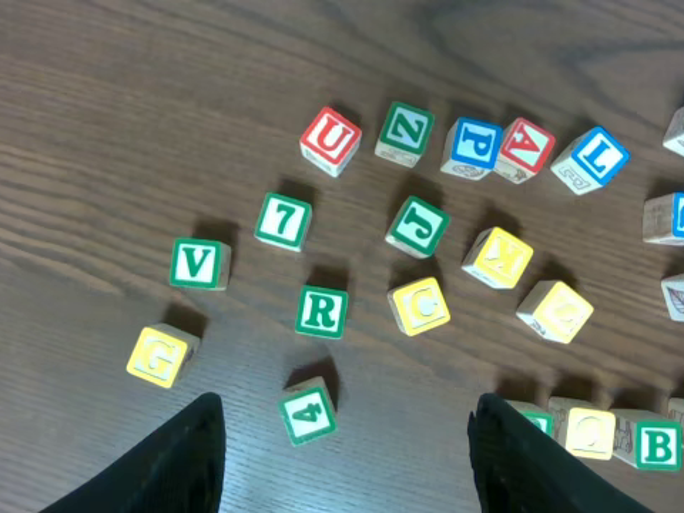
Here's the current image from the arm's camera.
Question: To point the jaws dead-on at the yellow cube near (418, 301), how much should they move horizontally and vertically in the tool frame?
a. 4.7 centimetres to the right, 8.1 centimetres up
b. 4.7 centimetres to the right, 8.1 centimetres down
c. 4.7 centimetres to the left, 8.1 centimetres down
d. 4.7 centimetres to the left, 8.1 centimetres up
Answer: b

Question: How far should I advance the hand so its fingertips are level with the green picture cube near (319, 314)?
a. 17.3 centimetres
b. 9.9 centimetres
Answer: a

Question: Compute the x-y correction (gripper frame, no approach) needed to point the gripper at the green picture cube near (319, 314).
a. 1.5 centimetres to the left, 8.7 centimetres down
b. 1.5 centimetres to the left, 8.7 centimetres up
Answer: a

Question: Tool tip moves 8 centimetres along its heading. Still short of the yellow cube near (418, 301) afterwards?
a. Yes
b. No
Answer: a

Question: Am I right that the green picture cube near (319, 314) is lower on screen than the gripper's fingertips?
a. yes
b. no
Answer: b

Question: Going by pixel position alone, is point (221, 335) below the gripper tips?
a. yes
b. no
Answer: b

